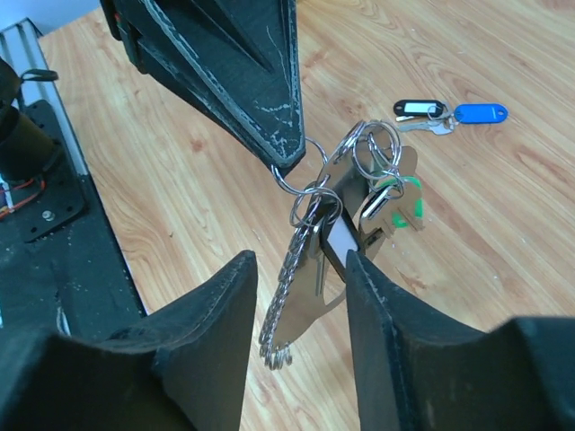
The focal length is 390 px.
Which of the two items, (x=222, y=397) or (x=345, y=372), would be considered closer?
(x=222, y=397)

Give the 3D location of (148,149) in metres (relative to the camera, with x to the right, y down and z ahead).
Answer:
(-0.153, -0.073, 0.431)

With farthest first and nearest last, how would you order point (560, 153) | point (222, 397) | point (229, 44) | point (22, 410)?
point (560, 153)
point (229, 44)
point (222, 397)
point (22, 410)

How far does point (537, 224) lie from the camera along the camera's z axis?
0.31 m

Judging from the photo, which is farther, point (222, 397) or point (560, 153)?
point (560, 153)

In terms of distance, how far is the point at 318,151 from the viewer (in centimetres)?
38.4

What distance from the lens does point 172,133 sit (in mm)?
435

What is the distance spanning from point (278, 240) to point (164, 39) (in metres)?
0.23

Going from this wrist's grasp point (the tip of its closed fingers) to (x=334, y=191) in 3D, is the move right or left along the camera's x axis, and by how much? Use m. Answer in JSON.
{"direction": "right", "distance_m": 0.019}

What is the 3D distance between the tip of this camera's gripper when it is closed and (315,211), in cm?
2.2

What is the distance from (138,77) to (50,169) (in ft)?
0.51

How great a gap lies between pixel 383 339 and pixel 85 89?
543 mm

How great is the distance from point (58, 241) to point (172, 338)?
15.15 inches

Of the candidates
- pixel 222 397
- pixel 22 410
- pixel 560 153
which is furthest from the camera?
pixel 560 153

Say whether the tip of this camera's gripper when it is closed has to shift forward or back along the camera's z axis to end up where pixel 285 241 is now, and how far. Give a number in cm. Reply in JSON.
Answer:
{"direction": "forward", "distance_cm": 19.7}

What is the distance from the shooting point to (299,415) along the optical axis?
0.28 metres

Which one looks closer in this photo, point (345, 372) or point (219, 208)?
point (345, 372)

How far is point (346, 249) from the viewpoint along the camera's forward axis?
154 millimetres

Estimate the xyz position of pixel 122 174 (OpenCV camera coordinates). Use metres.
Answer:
(-0.178, -0.044, 0.421)

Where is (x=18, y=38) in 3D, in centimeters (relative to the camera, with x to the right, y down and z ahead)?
(-40.2, -26.5, 58.4)

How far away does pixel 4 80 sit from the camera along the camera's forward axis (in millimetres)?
353

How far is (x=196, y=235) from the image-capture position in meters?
0.37

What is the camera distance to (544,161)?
0.33 meters

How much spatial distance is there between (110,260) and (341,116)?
26.9cm

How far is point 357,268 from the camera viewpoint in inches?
4.63

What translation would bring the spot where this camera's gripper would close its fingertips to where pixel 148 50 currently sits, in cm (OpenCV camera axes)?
(-5.4, -8.2, 0.2)

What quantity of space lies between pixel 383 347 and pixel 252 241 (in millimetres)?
284
